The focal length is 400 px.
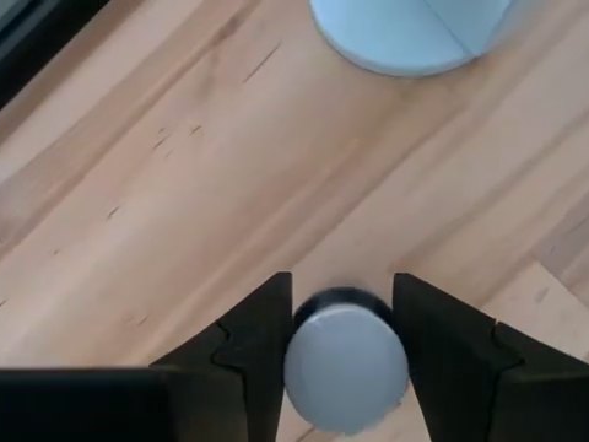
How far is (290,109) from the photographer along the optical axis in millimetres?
195

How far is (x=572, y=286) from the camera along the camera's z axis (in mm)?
164

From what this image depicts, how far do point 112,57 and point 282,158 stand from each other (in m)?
0.11

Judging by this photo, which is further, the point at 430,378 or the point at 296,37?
the point at 296,37

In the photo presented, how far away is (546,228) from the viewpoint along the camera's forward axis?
0.17 metres

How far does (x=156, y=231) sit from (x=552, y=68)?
0.20 m

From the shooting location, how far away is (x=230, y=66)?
203 millimetres

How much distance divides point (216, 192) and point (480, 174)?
12.4cm

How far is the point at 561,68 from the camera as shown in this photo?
177 millimetres

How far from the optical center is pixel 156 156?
20.4 centimetres

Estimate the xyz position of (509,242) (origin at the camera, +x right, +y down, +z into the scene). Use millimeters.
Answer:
(95, 9, 171)

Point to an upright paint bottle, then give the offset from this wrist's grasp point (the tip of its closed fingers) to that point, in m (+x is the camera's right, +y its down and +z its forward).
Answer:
(345, 366), offset (-0.003, 0.011, -0.025)

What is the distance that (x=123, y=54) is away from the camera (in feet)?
0.70

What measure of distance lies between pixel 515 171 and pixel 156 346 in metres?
0.19

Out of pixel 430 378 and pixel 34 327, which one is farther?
pixel 34 327

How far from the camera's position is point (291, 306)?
105 mm

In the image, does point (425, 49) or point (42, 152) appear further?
point (42, 152)

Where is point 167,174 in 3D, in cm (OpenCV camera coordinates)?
(-6.4, -2.3, 20.2)
